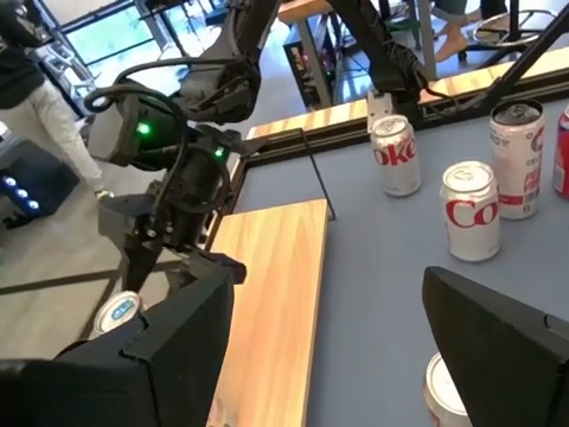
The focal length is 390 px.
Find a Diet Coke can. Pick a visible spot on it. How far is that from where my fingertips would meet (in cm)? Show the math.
Where the fingertips would meet: pixel (328, 284), depth ~ 11.0 cm
Diet Coke can: pixel (517, 123), depth ~ 44.6 cm
Ahead = object depth - fingertip depth = 44.6 - 11.0 = 33.6 cm
Right of the fingertips ~ 25.3 cm
Down from the fingertips ~ -12.8 cm
Distance = sqrt(ahead**2 + right**2 + down**2) = sqrt(33.6**2 + 25.3**2 + (-12.8)**2) = 44.0 cm
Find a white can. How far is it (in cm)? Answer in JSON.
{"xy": [470, 184], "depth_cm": 43.8}
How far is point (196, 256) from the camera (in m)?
0.37
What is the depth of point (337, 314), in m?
0.51
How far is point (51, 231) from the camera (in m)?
2.57
